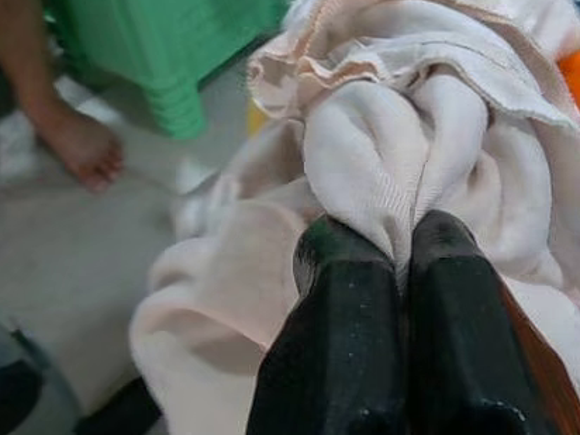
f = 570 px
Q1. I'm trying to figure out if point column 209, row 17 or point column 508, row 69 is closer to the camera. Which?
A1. point column 508, row 69

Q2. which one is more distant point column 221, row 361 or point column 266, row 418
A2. point column 221, row 361

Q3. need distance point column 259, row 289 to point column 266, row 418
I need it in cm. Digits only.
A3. 6.0

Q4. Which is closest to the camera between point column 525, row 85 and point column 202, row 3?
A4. point column 525, row 85

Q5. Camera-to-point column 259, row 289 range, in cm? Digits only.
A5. 12.0

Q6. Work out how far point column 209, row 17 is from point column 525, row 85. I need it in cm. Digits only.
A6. 88.6

